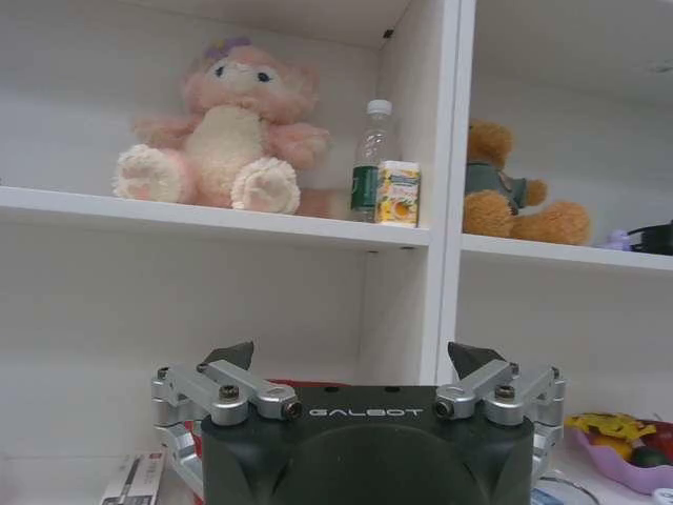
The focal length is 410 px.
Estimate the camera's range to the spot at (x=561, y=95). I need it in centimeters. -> Approximately 76.0 cm.
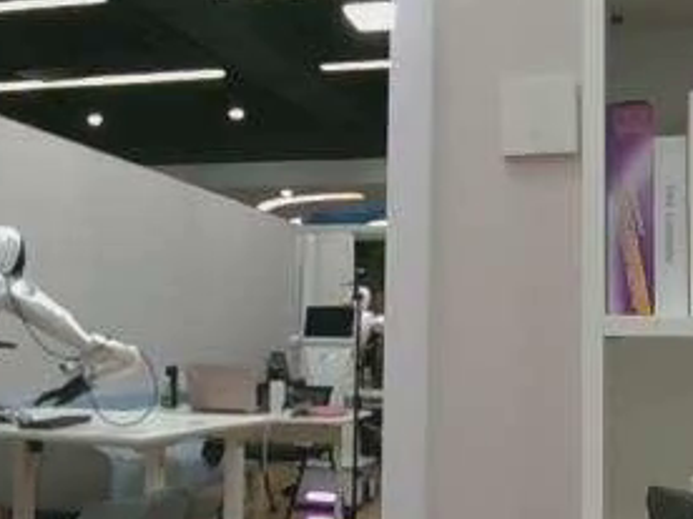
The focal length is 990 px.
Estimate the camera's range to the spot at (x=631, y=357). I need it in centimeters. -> Approximately 107.1 cm.
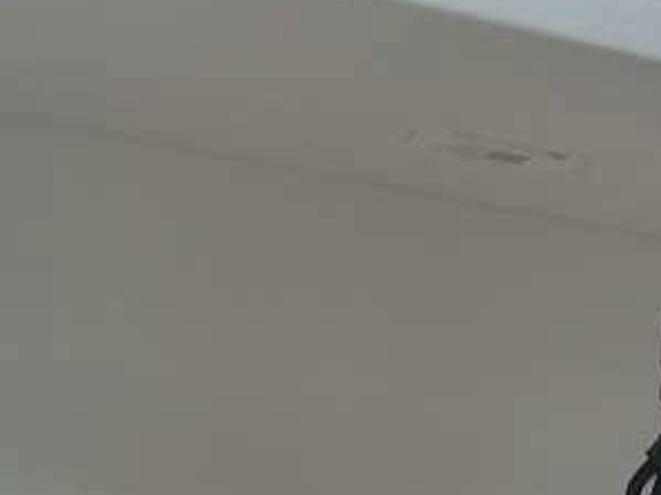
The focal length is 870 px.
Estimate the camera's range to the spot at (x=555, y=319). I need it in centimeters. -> Approximately 50.3 cm.
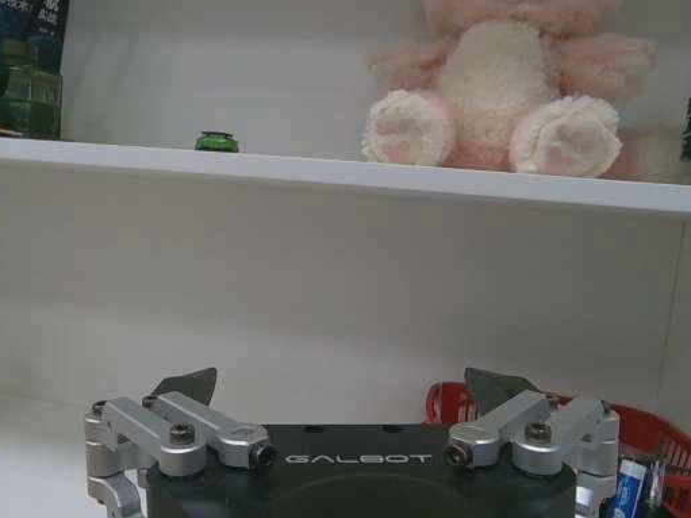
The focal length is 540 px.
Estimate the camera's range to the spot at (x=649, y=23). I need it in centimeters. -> Approximately 58.1 cm.
